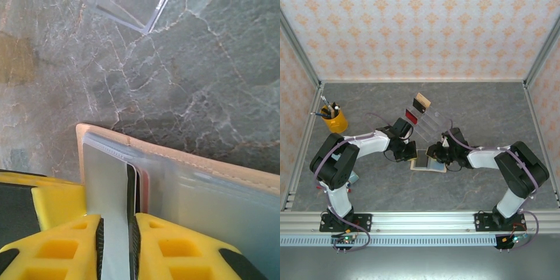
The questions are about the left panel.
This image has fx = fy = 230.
**You're looking through the wrist camera. How would you move to aim straight at the card holder near <208, 166>?**
Jog 3.4 cm right and 2.6 cm up.

**How far left/right must the TCP travel to sit in line with the dark credit card near <130, 193>?**
Should be 0.6 cm right.

**Is the dark credit card near <130, 193> still farther away than 1 cm along the line the tool tip is pointing? Answer yes or no.**
Yes

